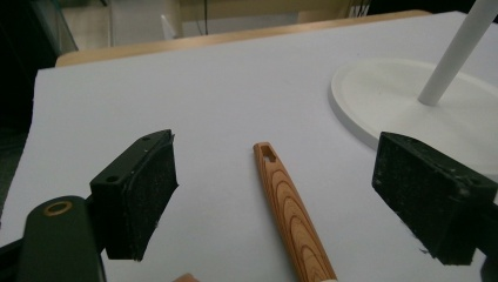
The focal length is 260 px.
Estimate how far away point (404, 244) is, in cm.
17.3
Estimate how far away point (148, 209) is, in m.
0.080
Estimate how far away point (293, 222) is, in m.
0.160
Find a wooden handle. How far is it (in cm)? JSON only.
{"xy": [297, 233], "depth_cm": 15.4}
